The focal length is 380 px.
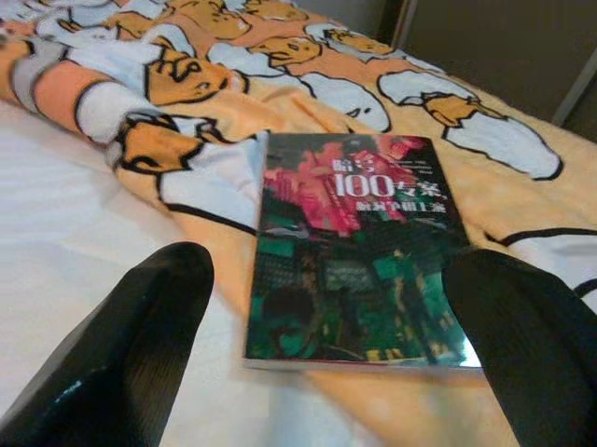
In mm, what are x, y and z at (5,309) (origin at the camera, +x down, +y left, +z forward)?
(47, 163, 207)

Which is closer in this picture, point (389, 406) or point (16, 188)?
point (389, 406)

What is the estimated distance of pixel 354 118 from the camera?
393mm

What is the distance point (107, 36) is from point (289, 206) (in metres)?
0.43

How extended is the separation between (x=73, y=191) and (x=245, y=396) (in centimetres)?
20.4

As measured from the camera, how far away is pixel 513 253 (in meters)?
0.24

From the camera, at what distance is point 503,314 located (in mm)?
77

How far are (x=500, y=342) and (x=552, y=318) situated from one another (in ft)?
0.05

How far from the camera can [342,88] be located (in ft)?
1.54

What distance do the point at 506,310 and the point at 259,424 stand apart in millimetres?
146

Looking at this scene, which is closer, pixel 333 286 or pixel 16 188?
pixel 333 286

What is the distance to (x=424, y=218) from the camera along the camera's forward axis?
0.26 meters

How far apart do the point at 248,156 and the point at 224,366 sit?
158mm

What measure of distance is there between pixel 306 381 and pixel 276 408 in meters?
0.02

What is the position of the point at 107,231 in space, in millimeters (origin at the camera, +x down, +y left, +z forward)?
(5, 132, 256)

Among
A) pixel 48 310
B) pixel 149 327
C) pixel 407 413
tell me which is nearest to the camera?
pixel 149 327

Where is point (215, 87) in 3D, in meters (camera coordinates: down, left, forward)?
(-0.144, 0.092, 0.400)

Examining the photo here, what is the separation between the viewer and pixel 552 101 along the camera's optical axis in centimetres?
104.9

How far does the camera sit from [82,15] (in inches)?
21.96

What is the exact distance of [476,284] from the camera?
3.45 inches

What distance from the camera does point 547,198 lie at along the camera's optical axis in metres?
0.29

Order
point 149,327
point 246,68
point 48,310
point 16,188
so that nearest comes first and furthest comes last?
1. point 149,327
2. point 48,310
3. point 16,188
4. point 246,68

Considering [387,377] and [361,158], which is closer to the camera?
[387,377]
